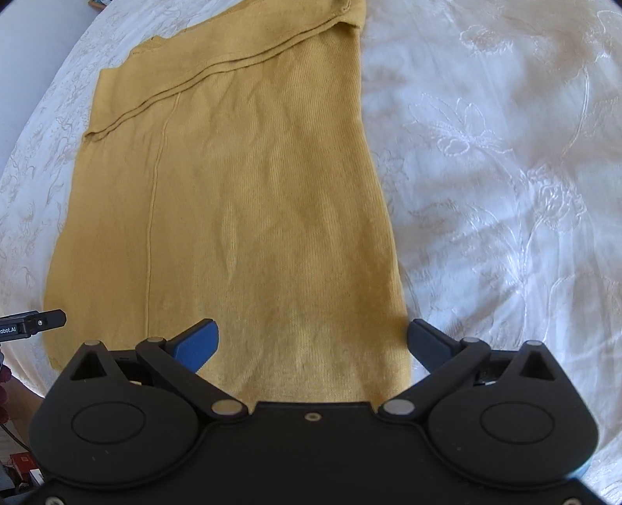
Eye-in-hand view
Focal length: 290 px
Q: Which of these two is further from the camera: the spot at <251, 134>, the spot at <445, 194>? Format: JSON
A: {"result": "spot at <251, 134>"}
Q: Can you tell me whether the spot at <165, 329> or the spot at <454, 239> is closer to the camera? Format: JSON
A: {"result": "spot at <454, 239>"}
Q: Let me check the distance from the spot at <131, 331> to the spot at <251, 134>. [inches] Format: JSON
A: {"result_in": 7.2}
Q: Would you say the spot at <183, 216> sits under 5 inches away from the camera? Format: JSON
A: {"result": false}
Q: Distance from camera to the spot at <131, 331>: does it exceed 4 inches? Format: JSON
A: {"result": true}
